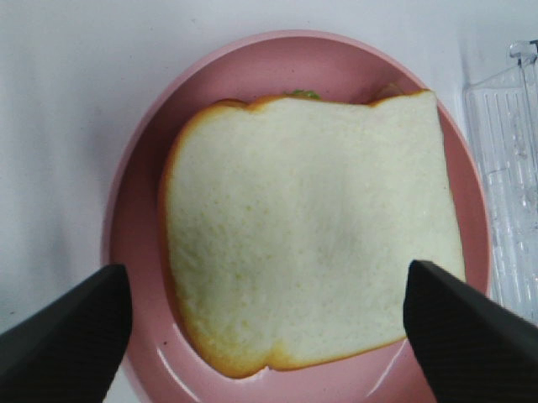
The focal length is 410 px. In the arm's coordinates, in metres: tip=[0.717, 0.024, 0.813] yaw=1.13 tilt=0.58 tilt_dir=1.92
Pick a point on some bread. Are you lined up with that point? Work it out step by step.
Bread: pixel (301, 205)
Spot straight below the gripper: (211, 266)
Gap right in the image ≈ 0.040 m
Gap up in the image ≈ 0.025 m
Image right, in the arm's axes = (cos(yaw), sin(yaw)) = (cos(1.13), sin(1.13)) = (0.427, 0.904)
Image up, in the arm's axes = (-sin(yaw), cos(yaw)) = (-0.904, 0.427)
Move = gap right × image right + gap up × image up = 0.040 × (0.427, 0.904) + 0.025 × (-0.904, 0.427) = (-0.006, 0.047) m
Target = tip + move = (0.717, 0.024) + (-0.006, 0.047) = (0.711, 0.071) m
Distance to move = √((-0.006)² + 0.047²) = 0.047 m
Lined up (within 0.02 m)? 0.047 ≥ 0.02, so no
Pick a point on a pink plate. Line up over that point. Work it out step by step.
Pink plate: pixel (342, 69)
Spot straight below the gripper: (211, 266)
Gap right in the image ≈ 0.076 m
Gap up in the image ≈ 0.095 m
Image right, in the arm's axes = (cos(yaw), sin(yaw)) = (cos(1.13), sin(1.13)) = (0.427, 0.904)
Image up, in the arm's axes = (-sin(yaw), cos(yaw)) = (-0.904, 0.427)
Move = gap right × image right + gap up × image up = 0.076 × (0.427, 0.904) + 0.095 × (-0.904, 0.427) = (-0.053, 0.109) m
Target = tip + move = (0.717, 0.024) + (-0.053, 0.109) = (0.664, 0.133) m
Distance to move = √((-0.053)² + 0.109²) = 0.121 m
Lined up before moving (within 0.02 m)? 0.121 ≥ 0.02, so no
